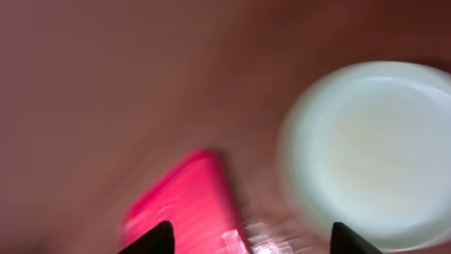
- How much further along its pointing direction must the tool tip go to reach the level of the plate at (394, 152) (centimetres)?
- About 16.3 centimetres along the axis.
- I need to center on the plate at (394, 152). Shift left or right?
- Right for the plate at (394, 152).
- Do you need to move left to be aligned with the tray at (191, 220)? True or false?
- true
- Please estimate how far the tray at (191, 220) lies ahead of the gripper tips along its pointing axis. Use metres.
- About 0.264 metres.
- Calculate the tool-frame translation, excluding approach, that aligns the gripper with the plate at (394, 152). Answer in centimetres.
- It's 14.5 centimetres right and 5.1 centimetres down.
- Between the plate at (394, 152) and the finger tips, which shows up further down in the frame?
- In the frame, the finger tips appear further down.
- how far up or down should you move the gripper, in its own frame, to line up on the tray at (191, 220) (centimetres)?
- It's 23.1 centimetres down in the gripper's frame.
